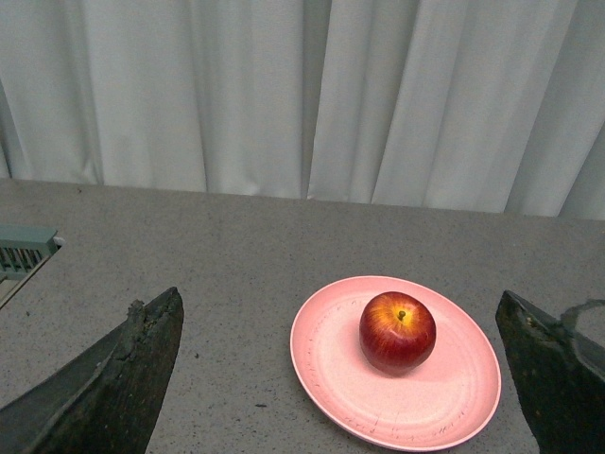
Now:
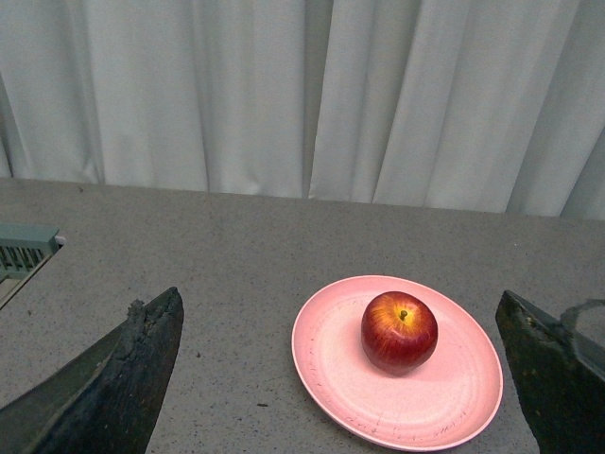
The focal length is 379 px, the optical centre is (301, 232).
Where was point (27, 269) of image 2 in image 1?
[26, 270]
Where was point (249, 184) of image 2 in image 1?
[247, 185]
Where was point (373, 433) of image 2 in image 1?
[372, 434]
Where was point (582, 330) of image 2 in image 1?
[581, 330]
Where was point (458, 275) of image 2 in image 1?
[456, 275]
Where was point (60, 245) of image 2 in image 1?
[59, 246]
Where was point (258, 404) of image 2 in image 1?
[257, 404]
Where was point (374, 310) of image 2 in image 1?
[373, 311]
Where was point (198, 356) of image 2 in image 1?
[197, 356]
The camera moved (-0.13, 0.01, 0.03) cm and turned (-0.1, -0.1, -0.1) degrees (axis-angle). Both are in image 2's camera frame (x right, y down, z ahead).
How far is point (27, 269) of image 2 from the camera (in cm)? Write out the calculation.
Match in image 1: (26, 270)
Lens distortion: small
With the camera's turn undone = (26, 270) rotated by (0.1, 0.1, 0.1) degrees = (27, 269)
Parallax in x = 27 - 27 = 0 px, too small to triangulate
Depth by eye ≈ 61.2 cm
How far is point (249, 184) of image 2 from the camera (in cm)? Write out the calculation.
Match in image 1: (247, 185)
Lens distortion: small
With the camera's turn undone = (247, 185) rotated by (0.1, 0.1, 0.1) degrees = (248, 184)
Parallax in x = 248 - 249 = -1 px, too small to triangulate
Depth by eye ≈ 74.3 cm
